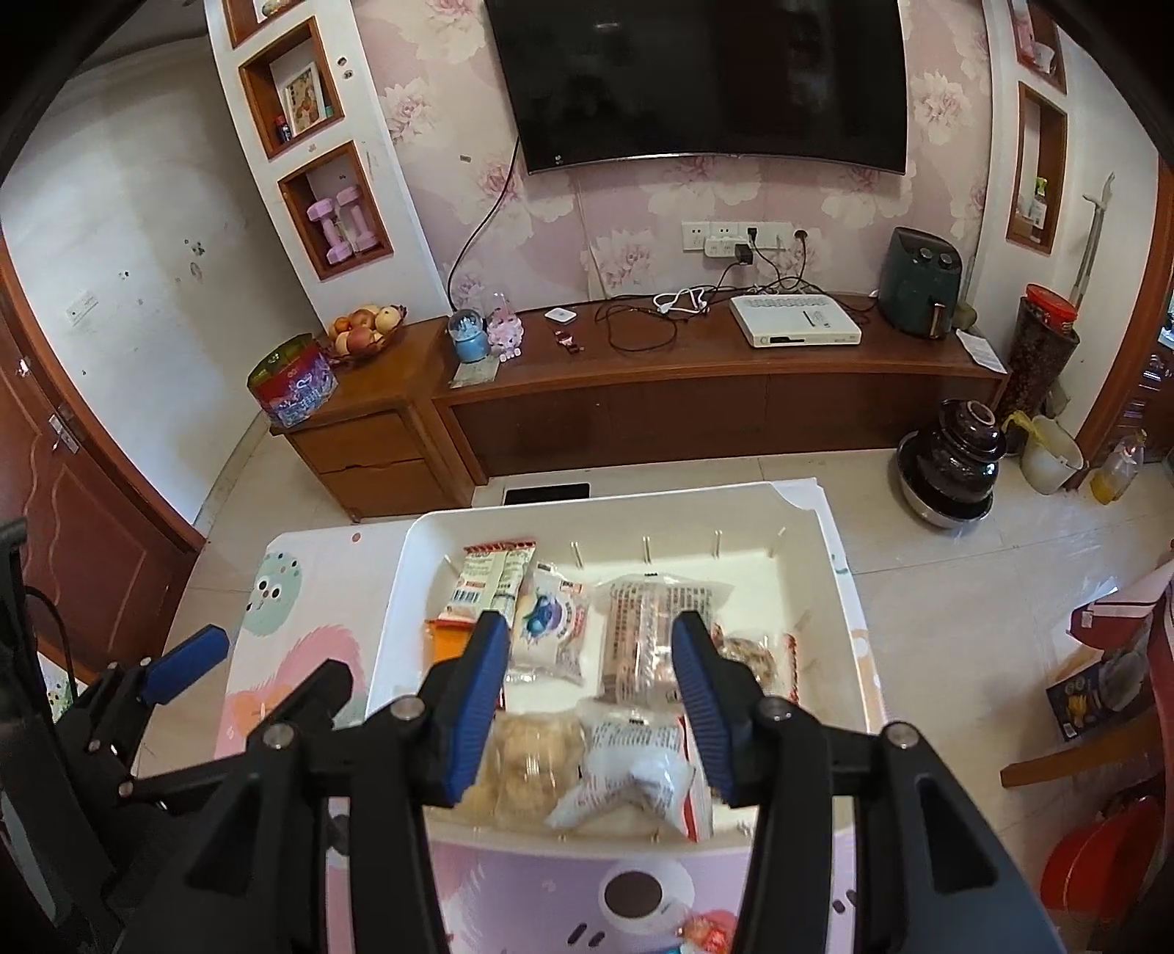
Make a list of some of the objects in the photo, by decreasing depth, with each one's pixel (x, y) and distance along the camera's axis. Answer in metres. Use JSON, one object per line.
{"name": "blue jar", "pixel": [466, 329], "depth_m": 1.152}
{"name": "pink dumbbell", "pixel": [363, 238], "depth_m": 1.065}
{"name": "fruit basket", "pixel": [354, 339], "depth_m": 1.057}
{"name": "white router box", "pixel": [775, 320], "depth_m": 1.056}
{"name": "pink dumbbell", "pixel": [323, 211], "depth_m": 0.947}
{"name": "dark ceramic pot", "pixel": [958, 456], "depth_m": 0.887}
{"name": "dark green air fryer", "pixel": [921, 273], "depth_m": 0.867}
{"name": "white plastic bin", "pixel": [779, 547], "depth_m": 0.358}
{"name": "snack package", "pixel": [491, 576], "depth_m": 0.355}
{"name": "snack package", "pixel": [548, 635], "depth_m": 0.325}
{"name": "snack package", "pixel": [773, 663], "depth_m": 0.296}
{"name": "snack package", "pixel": [637, 668], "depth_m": 0.294}
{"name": "snack package", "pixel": [538, 756], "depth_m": 0.275}
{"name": "snack package", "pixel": [478, 804], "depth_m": 0.257}
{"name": "snack package", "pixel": [649, 760], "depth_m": 0.230}

